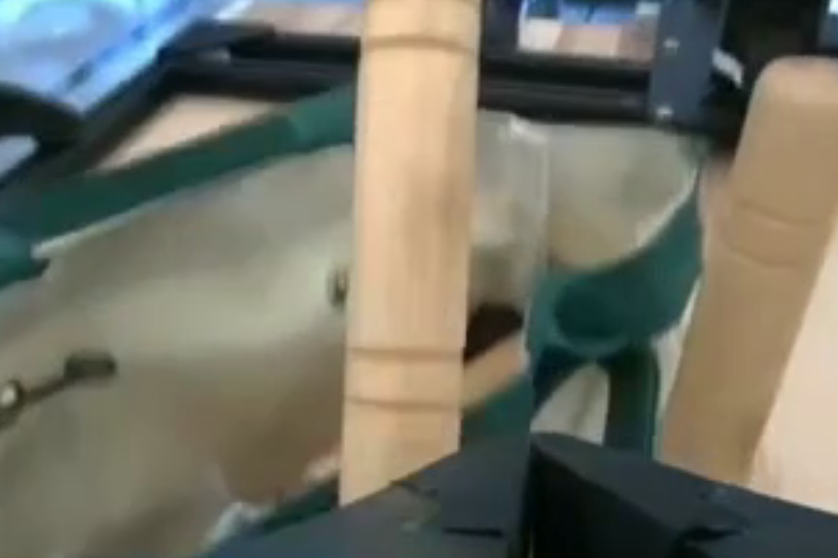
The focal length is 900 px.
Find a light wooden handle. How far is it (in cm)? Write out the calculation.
Position in the image: (770, 206)
Opposite edges: (702, 242), (814, 284)
Span in pixels = √((814 - 702)² + (284 - 242)²) = 120 px
Actual span ≈ 1.8 cm
Distance = focal length × actual span / span in pixels = 900 × 1.8 / 120 = 13.5 cm
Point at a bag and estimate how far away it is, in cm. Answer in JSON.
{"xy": [87, 423], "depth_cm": 17.8}
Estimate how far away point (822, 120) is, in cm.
12.9
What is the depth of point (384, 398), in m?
0.12
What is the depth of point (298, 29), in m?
0.66
